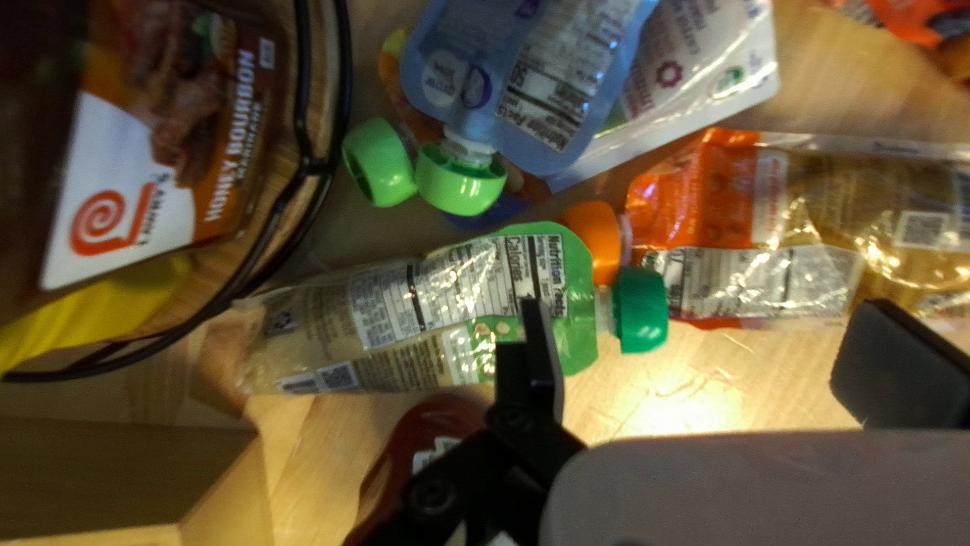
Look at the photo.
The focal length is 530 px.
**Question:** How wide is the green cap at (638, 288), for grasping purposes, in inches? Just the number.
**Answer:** 0.7

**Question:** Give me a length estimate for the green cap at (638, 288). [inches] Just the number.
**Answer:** 1.2

